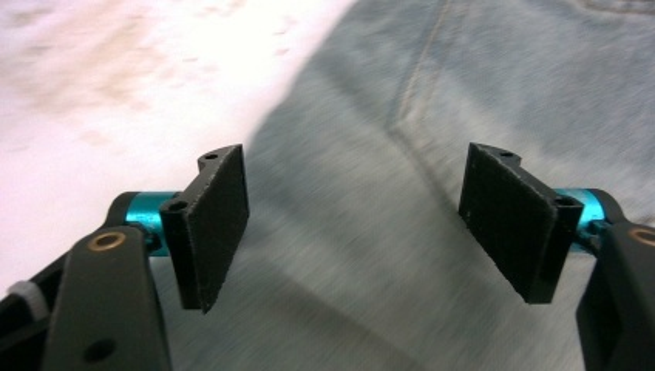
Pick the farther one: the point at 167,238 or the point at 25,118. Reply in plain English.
Between the point at 167,238 and the point at 25,118, the object deeper in the scene is the point at 25,118.

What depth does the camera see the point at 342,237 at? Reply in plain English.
The point at 342,237 lies at roughly 12.3 cm from the camera.

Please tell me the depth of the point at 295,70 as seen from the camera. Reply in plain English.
The point at 295,70 lies at roughly 15.7 cm from the camera.

